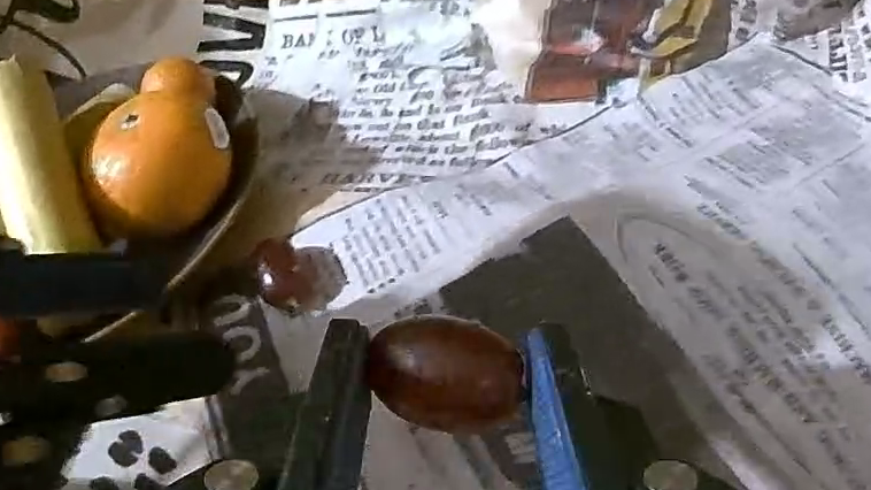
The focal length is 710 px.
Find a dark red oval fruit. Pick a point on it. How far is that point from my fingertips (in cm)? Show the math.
Where the fingertips would meet: at (450, 365), depth ≈ 12.9 cm
Dark red oval fruit: at (439, 373), depth ≈ 11.3 cm
Forward = object depth − fingertip depth = 11.3 − 12.9 = -1.6 cm
Right of the fingertips ≈ -0.2 cm
Down from the fingertips ≈ -0.3 cm
Total distance = √(forward² + right² + down²) = √((-1.6)² + (-0.2)² + (-0.3)²) = 1.6 cm
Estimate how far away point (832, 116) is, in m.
0.290
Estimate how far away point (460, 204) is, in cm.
26.6
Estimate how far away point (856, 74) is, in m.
0.298
